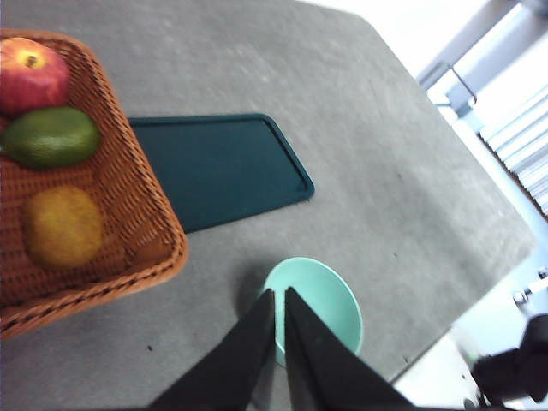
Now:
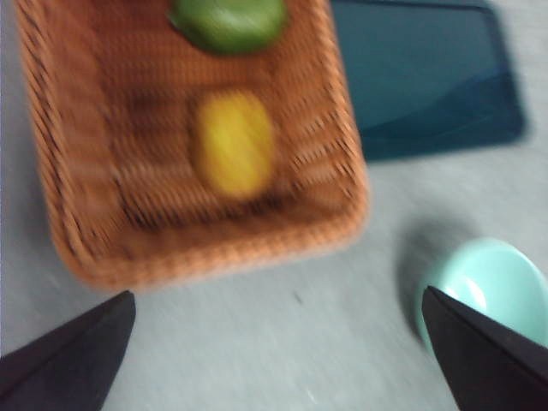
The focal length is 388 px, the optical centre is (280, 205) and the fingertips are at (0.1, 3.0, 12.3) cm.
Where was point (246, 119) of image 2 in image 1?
[68, 200]
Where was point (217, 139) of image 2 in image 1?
[45, 219]
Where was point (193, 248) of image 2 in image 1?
[34, 307]
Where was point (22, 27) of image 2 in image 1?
out of view
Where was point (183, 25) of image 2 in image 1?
[10, 150]
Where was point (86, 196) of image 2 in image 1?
out of view
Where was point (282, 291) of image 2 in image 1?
[133, 346]
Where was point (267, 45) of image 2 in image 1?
[86, 157]
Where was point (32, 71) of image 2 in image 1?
out of view
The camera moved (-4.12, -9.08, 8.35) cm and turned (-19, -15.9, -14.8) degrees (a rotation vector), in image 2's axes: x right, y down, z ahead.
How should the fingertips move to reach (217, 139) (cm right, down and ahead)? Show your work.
In image 1: (45, 219)
Lens distortion: small
Without the rotation = (45, 219) rotated by (19, 15.9, 14.8) degrees = (184, 48)
Disparity in y = 48 - 139 = -91 px
Pixels from centre = 48 - 205 = -157 px
Depth = (focal length · move down - pixels from centre · move ahead) / disparity = (388 · (-9.08) - (-157) · 8.35) / (-91) = (-3523.04 - (-1310.95)) / (-91) = -2212.09 / (-91) = 24.3 cm
Right of the camera = (x - centre x) · depth / focal length = (217 - 280) · 24.3 / 388 = -3.9 cm
Down from the camera = (y - centre y) · depth / focal length = (139 - 205) · 24.3 / 388 = -4.1 cm
From the fingertips = (right, down, depth) - fingertips = (-3.9, -4.1, 24.3) - (0.1, 3.0, 12.3) = (-4.0, -7.1, 12.0) cm
Between the fingers? no
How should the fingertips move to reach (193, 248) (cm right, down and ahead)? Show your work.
In image 1: (34, 307)
Lens distortion: small
Without the rotation = (34, 307) rotated by (19, 15.9, 14.8) degrees = (166, 128)
Disparity in y = 128 - 248 = -120 px
Pixels from centre = 128 - 205 = -77 px
Depth = (focal length · move down - pixels from centre · move ahead) / disparity = (388 · (-9.08) - (-77) · 8.35) / (-120) = (-3523.04 - (-642.95)) / (-120) = -2880.09 / (-120) = 24.0 cm
Right of the camera = (x - centre x) · depth / focal length = (193 - 280) · 24.0 / 388 = -5.4 cm
Down from the camera = (y - centre y) · depth / focal length = (248 - 205) · 24.0 / 388 = 2.7 cm
From the fingertips = (right, down, depth) - fingertips = (-5.4, 2.7, 24.0) - (0.1, 3.0, 12.3) = (-5.5, -0.3, 11.7) cm
Between the fingers? no
